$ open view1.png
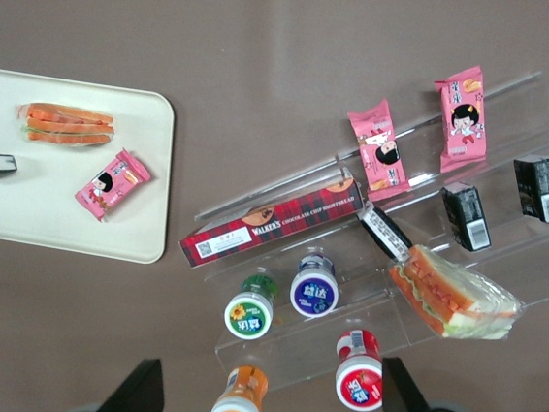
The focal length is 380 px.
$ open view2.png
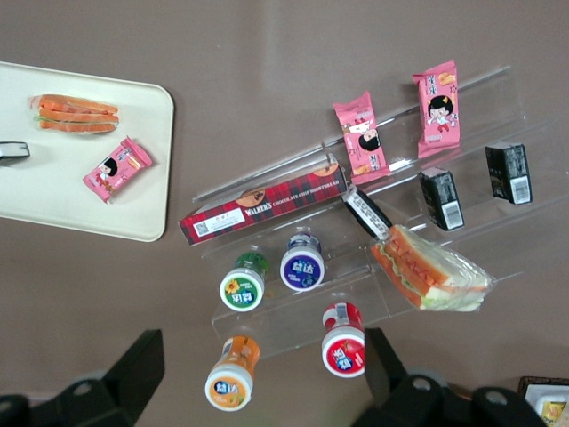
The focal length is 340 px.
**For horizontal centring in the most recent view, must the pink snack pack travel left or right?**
Left

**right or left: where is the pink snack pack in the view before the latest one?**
Right

